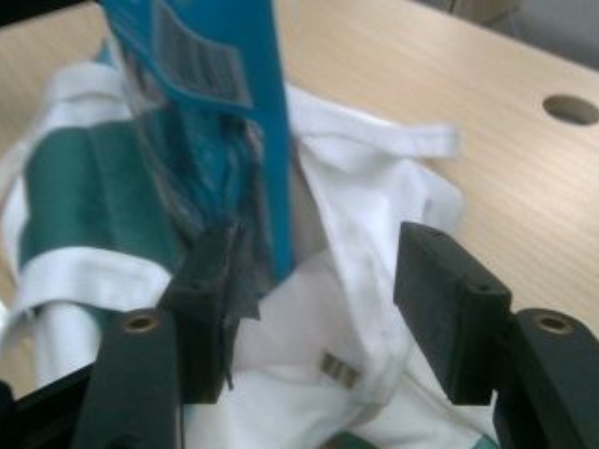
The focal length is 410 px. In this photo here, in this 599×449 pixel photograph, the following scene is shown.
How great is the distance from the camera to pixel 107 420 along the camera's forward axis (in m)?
0.05

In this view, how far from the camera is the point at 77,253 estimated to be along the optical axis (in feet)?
0.70

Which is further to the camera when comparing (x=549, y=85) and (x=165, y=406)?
(x=549, y=85)

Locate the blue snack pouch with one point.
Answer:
(204, 85)

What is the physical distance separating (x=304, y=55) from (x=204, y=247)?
1.337 feet

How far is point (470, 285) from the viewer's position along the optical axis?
0.07 metres

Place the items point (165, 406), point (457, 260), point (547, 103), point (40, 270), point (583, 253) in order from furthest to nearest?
point (547, 103)
point (583, 253)
point (40, 270)
point (457, 260)
point (165, 406)

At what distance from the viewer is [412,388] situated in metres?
0.21

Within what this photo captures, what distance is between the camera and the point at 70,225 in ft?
0.74

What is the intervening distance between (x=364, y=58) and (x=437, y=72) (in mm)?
77

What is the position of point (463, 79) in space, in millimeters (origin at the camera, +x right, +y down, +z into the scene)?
(164, -146, 415)

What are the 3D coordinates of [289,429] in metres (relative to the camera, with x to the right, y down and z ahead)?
(-0.005, 0.096, 0.190)

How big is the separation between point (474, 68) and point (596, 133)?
0.13 meters

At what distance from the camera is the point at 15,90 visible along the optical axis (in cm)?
41.5

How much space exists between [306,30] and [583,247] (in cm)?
36.7

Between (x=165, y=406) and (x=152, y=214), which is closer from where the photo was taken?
(x=165, y=406)

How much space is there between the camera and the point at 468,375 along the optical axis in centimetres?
7.6

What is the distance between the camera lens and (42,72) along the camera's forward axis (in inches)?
17.18
